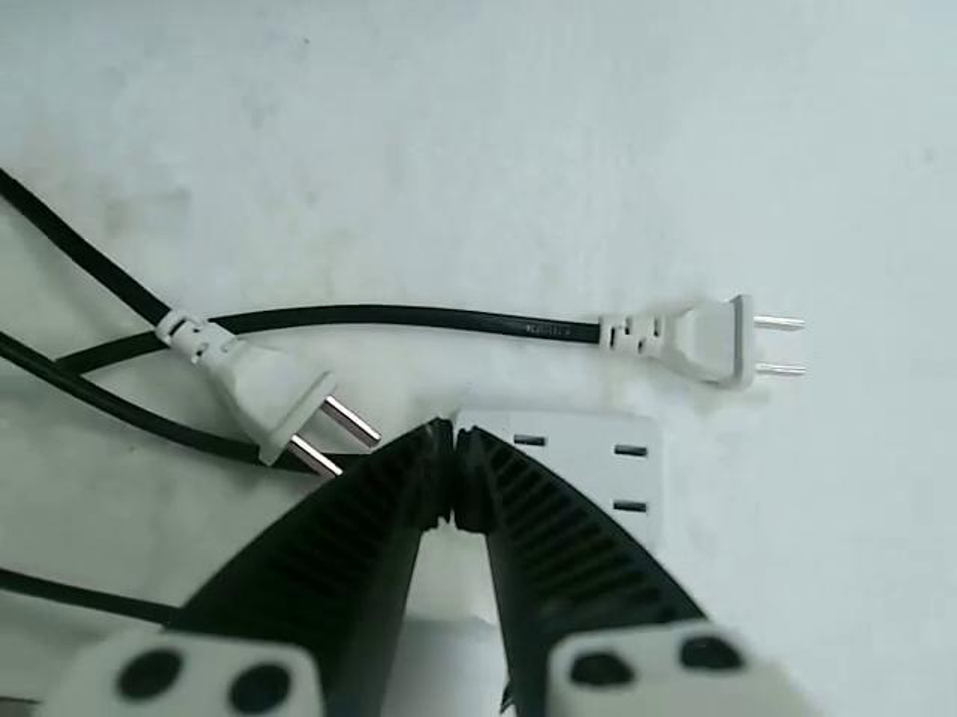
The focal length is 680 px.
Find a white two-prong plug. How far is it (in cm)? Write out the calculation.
Pixel: (274, 392)
Edge pixels: (231, 412), (298, 357)
Size in the image = sqrt((298 - 231)**2 + (412 - 357)**2) = 87 px
True size ~ 1.8 cm
Depth = focal length * true size / size in the image = 680 * 1.8 / 87 = 14.1 cm
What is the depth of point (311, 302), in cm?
17.1
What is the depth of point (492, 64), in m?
0.20
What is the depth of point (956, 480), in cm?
18.5
